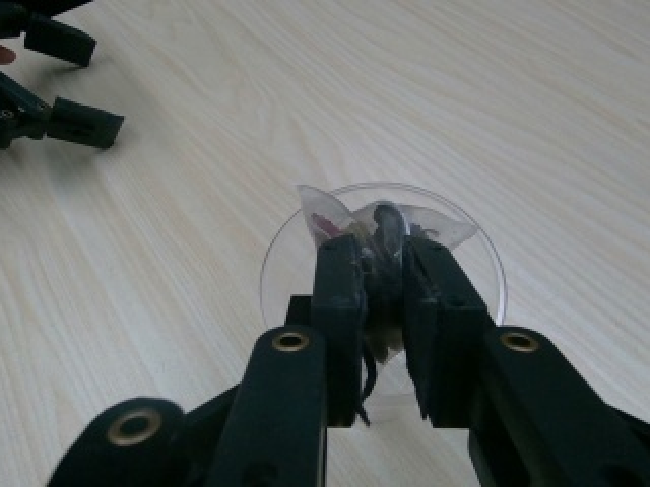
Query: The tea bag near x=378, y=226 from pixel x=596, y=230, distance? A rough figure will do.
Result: approximately 18 cm
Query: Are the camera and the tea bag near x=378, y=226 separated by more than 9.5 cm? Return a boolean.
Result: true
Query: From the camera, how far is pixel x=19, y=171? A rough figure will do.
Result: approximately 29 cm
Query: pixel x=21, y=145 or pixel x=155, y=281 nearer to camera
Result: pixel x=155, y=281
